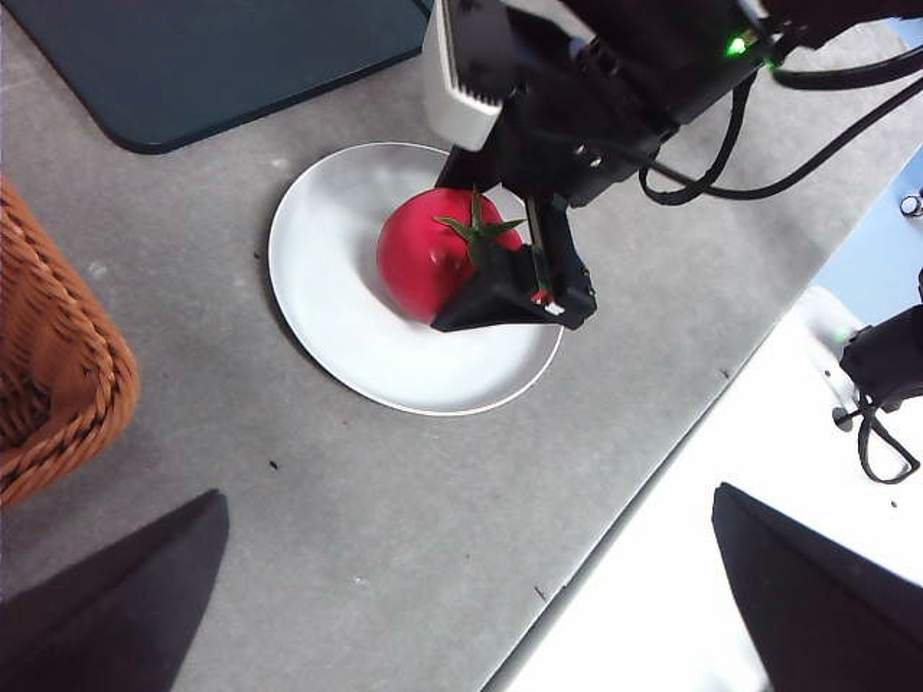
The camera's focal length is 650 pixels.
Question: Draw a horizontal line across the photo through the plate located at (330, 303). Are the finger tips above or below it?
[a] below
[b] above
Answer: [a]

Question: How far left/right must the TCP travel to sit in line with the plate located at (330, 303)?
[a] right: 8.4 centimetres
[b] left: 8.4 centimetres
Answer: [b]

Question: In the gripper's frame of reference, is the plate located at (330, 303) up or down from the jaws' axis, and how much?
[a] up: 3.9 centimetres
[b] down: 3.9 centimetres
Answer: [b]

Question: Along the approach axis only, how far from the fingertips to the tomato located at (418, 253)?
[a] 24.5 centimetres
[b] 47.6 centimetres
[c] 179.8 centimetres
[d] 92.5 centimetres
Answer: [a]

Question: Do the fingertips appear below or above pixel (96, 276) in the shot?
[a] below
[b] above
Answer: [a]

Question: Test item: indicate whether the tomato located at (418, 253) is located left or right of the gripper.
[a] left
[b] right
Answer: [a]

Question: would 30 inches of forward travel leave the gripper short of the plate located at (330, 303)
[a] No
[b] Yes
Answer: [a]

